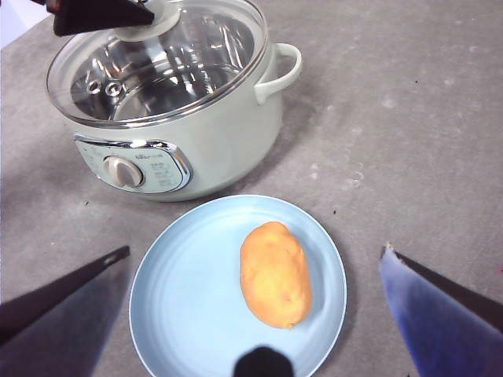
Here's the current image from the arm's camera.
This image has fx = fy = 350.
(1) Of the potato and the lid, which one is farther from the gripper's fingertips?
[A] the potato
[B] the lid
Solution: [B] the lid
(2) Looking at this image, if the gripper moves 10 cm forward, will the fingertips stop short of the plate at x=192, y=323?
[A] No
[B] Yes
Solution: [B] Yes
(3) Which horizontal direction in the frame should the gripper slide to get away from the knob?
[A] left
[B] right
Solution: [B] right
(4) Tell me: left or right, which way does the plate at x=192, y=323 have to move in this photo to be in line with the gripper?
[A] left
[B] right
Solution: [B] right
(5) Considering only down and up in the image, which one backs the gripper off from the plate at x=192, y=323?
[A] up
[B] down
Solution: [A] up
